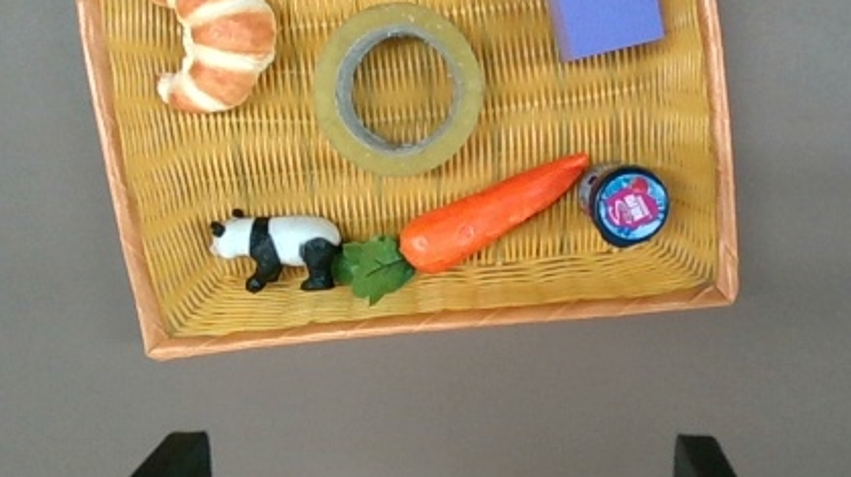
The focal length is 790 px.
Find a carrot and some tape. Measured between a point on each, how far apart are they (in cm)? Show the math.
Carrot: at (451, 232), depth ≈ 53.6 cm
Tape: at (384, 23), depth ≈ 50.7 cm
Difference in the image plane ≈ 14.3 cm
Depth difference = 53.6 - 50.7 = 2.9 cm
Distance = sqrt(difference in the image plane^2 + depth difference^2) = sqrt(14.3^2 + 2.9^2) = 14.6 cm
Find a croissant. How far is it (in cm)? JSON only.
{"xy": [230, 25], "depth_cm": 50.3}
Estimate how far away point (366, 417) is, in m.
0.583
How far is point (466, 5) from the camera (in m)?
0.554
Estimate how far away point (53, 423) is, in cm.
58.0
